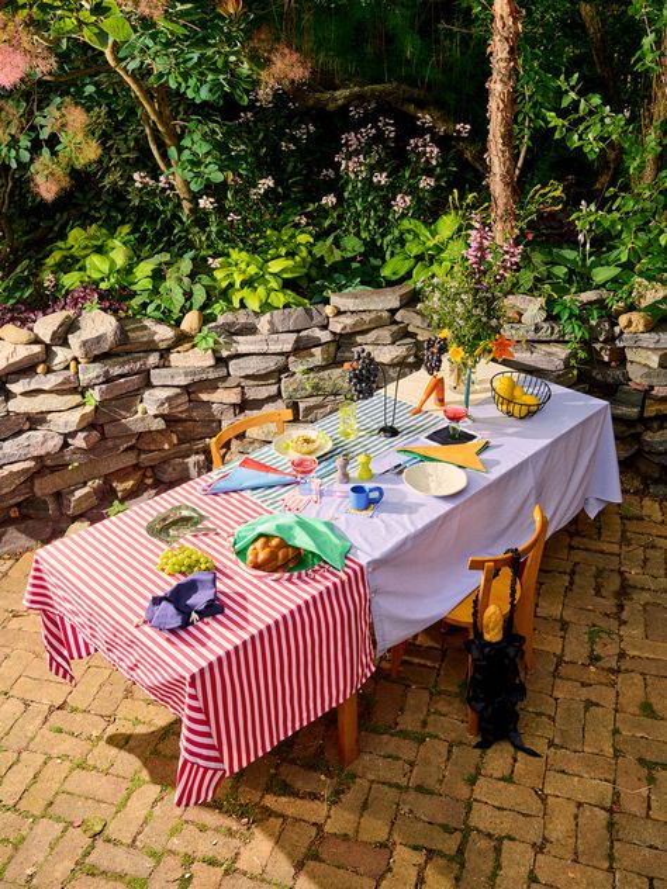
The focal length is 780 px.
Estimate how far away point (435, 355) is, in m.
4.098
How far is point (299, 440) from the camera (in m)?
3.770
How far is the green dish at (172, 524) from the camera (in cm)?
325.6
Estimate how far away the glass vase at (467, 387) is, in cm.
408.6
